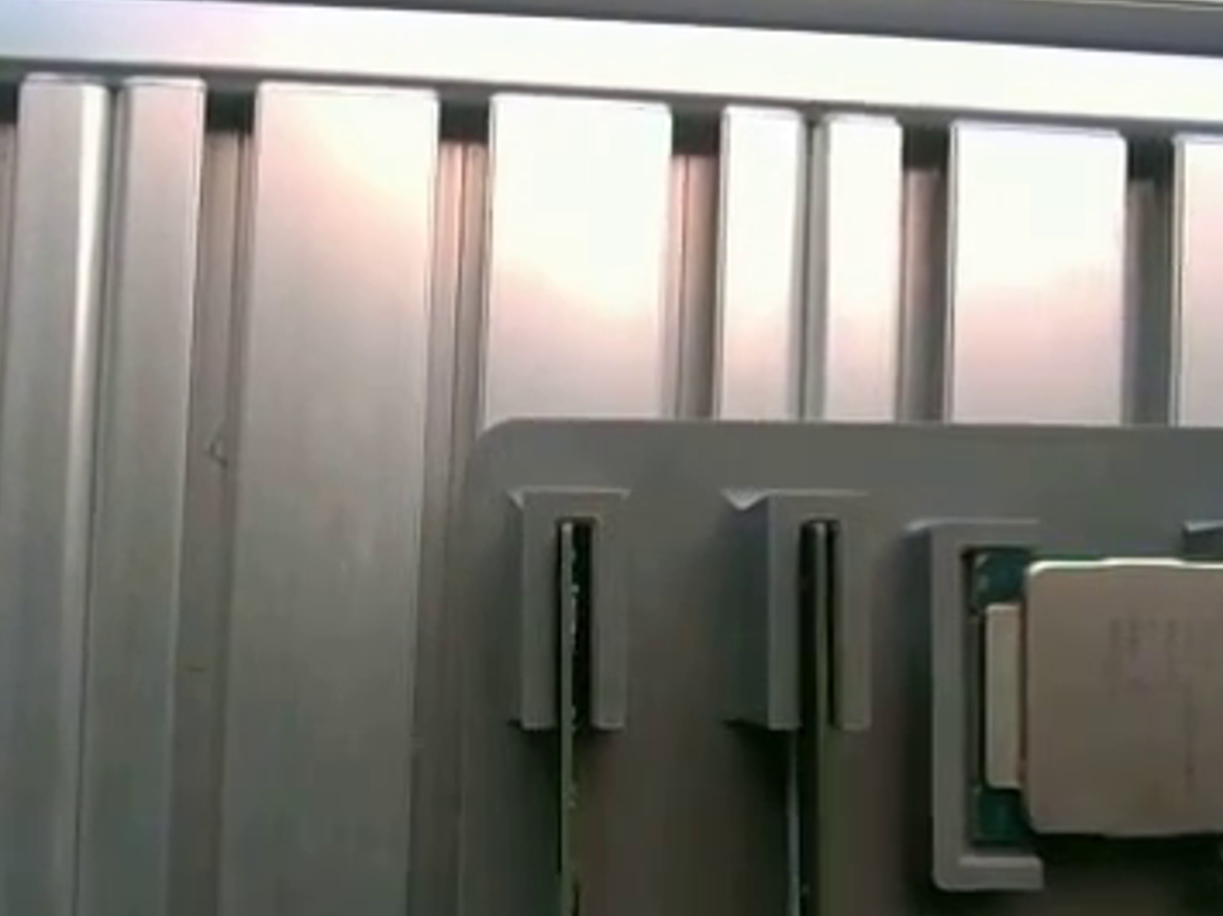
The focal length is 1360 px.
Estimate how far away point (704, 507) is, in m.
0.224
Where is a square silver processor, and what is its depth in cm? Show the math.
Position in the image: (1142, 649)
Endpoints: (1142, 563), (1142, 835)
Apparent span = 835 - 563 = 272 px
Actual span ≈ 4.2 cm
Distance from the camera = focal length · actual span / apparent span = 1360 · 4.2 / 272 = 21.0 cm
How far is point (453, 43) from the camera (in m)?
0.232
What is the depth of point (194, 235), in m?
0.229
